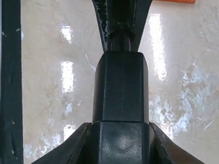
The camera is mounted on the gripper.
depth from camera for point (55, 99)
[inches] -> 16
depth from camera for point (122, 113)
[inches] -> 4
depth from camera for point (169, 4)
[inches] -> 16
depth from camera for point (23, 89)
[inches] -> 16
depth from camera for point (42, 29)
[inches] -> 17
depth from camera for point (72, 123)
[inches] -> 15
